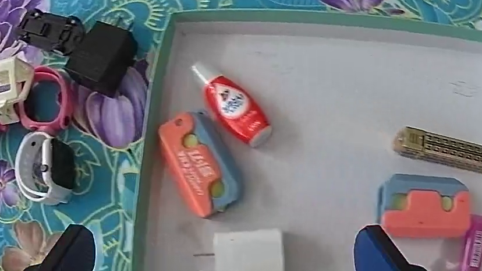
Cropping in from just one edge, from which edge, top or bottom, would the white charger survive longer than the red bottle at (237,104)?
top

Which is horizontally closer to the image's right edge, the red bottle at (237,104) or the white watch?
the red bottle

Moving the white watch which way, right or left, would make it more off-centre in the picture?
left

With the camera held level facing north, which way from centre lies the black adapter, west or east?
west

If a tool sweeps the white charger leftward in the camera image, does the white charger get closer to the black adapter?
yes

In top-left-origin pixel coordinates, is the y of the black adapter minus the y of the white watch positive or negative?
negative

